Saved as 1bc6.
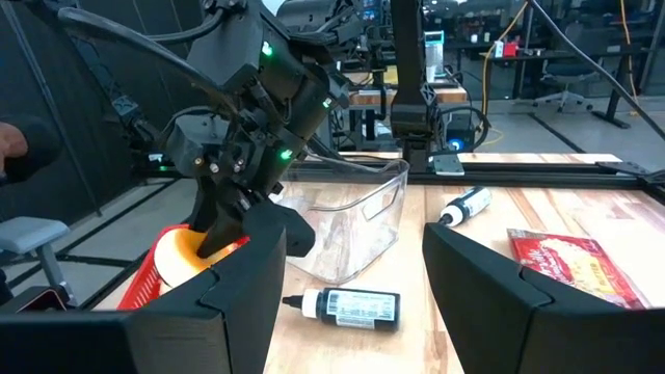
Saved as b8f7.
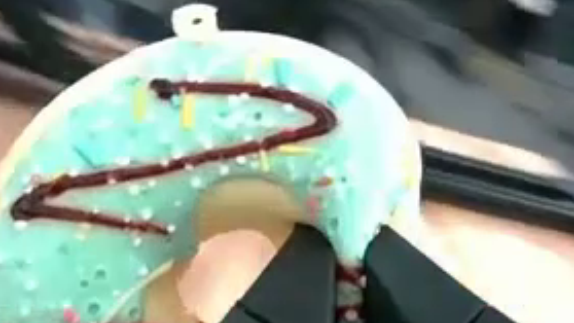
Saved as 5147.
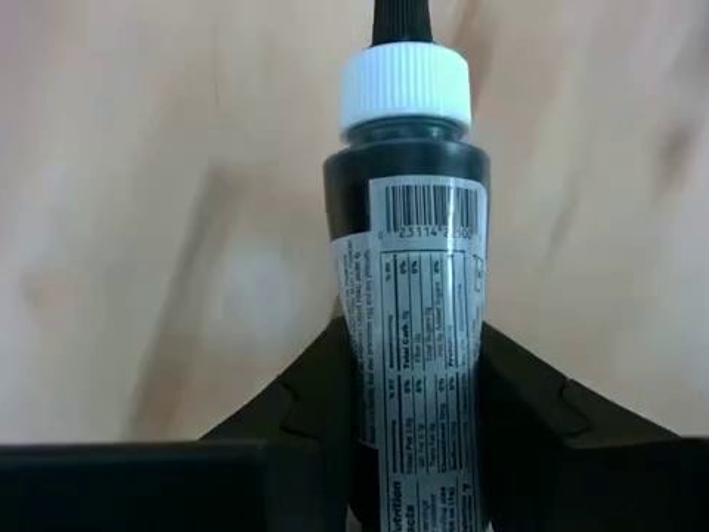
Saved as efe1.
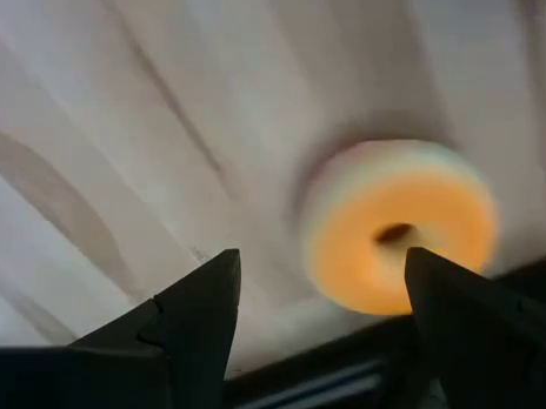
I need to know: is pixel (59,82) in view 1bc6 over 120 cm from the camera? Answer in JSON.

{"answer": true}

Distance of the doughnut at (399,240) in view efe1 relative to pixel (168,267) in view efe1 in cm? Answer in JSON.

{"answer_cm": 11.3}

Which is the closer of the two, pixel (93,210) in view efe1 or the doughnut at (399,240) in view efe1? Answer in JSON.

{"answer": "doughnut at (399,240) in view efe1"}

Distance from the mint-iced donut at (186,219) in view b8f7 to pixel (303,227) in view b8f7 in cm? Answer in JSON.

{"answer_cm": 1.8}

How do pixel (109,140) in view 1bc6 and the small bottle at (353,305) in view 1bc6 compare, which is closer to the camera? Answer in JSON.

{"answer": "small bottle at (353,305) in view 1bc6"}

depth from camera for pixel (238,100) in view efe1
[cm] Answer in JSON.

{"answer_cm": 15.1}

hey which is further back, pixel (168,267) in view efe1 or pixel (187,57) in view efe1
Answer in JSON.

{"answer": "pixel (168,267) in view efe1"}

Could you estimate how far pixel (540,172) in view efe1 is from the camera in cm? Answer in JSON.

{"answer_cm": 16.3}

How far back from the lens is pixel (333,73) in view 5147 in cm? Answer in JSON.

{"answer_cm": 13.7}

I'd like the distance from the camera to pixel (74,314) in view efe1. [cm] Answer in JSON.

{"answer_cm": 21.4}

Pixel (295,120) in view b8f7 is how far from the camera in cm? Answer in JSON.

{"answer_cm": 10.0}

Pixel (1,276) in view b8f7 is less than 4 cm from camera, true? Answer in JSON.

{"answer": false}

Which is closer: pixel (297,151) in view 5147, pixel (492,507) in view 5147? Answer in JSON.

{"answer": "pixel (492,507) in view 5147"}

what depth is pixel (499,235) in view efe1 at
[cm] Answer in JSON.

{"answer_cm": 18.0}

